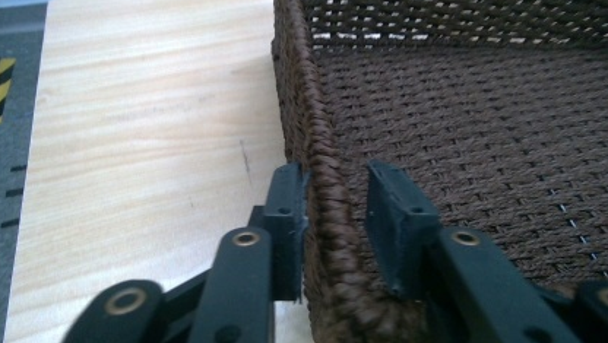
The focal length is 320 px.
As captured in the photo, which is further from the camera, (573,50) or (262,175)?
(573,50)

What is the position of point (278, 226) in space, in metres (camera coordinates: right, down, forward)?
(-0.006, 0.013, 0.076)

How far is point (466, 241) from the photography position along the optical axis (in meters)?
0.070

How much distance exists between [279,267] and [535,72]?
329 mm

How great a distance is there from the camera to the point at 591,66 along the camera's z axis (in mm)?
301

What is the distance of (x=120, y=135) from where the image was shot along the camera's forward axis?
24.4cm

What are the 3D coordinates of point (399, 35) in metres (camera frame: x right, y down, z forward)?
(0.087, -0.124, 0.289)

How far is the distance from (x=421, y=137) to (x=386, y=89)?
0.054m

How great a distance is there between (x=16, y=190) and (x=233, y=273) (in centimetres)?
114.5

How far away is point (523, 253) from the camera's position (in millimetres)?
191

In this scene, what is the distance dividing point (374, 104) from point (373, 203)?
173 millimetres

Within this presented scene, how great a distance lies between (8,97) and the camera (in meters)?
1.061

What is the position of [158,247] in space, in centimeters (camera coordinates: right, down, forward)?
(-9.2, 4.8, 19.8)

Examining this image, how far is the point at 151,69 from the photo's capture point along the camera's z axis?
286mm

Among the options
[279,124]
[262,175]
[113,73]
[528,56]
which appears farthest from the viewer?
[528,56]

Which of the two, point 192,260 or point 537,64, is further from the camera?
point 537,64

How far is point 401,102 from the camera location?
25.8cm

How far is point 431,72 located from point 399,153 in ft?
0.337

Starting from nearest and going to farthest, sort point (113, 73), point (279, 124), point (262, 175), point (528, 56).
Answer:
point (262, 175) < point (279, 124) < point (113, 73) < point (528, 56)

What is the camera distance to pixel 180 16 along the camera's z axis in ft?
1.084

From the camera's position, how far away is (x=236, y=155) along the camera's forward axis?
9.43 inches

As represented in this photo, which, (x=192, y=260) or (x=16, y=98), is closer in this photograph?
(x=192, y=260)

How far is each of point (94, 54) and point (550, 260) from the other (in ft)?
1.293
